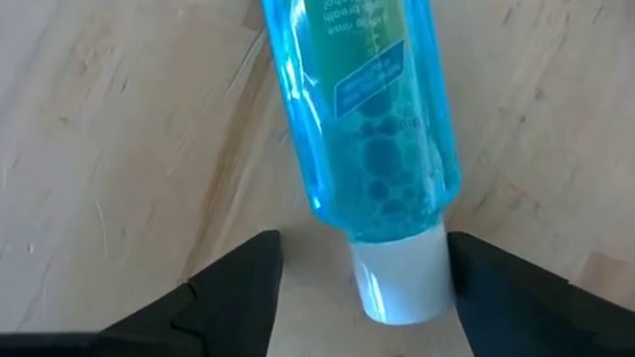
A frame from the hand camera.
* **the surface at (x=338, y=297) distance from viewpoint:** 12.7 centimeters
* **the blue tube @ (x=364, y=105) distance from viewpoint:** 8.8 centimeters
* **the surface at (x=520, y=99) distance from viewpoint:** 12.4 centimeters
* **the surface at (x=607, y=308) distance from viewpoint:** 6.5 centimeters
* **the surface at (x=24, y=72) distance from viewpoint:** 11.5 centimeters
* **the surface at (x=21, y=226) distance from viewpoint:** 11.9 centimeters
